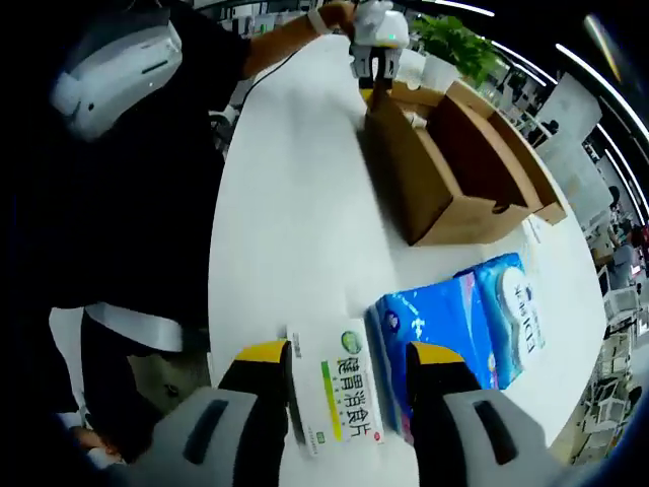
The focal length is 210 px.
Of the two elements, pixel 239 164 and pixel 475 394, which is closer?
pixel 475 394

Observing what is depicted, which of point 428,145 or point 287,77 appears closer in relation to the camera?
point 428,145

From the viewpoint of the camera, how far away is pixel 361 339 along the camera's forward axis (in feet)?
0.534

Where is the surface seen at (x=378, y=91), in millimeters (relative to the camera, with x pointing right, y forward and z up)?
(63, 275, 253)

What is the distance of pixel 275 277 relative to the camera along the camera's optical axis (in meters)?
0.202

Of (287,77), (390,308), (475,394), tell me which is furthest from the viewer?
(287,77)

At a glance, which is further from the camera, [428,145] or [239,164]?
[428,145]

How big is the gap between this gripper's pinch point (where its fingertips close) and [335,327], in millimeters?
42

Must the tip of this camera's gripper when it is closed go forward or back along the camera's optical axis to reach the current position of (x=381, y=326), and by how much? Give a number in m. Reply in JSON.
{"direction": "forward", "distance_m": 0.036}

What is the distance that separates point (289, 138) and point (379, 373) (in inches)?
13.20

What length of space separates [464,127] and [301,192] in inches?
12.05

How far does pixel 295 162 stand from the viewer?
0.274 meters

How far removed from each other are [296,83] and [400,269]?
0.499 m

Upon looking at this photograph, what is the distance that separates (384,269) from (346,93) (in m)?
0.425

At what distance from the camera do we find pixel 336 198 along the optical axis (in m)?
0.256

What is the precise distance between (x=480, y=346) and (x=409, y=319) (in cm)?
7.5

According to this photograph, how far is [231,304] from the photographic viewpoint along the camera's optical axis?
7.18 inches

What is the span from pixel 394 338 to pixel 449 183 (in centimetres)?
27.5

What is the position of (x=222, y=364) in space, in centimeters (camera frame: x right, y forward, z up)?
(-10.9, 15.5, -10.8)

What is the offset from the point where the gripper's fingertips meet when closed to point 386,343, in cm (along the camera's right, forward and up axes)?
(2.6, 2.7, -2.0)

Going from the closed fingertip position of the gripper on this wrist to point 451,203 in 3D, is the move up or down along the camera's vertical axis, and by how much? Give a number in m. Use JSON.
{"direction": "up", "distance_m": 0.094}

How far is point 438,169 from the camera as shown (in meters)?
0.175

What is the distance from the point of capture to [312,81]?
1.387 feet

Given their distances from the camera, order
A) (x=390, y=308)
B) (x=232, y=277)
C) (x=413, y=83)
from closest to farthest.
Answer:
(x=390, y=308)
(x=232, y=277)
(x=413, y=83)

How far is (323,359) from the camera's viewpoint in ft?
0.497

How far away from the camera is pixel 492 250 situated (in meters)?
0.268

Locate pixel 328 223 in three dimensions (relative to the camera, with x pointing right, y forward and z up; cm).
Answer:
(-1.3, 23.9, 2.7)
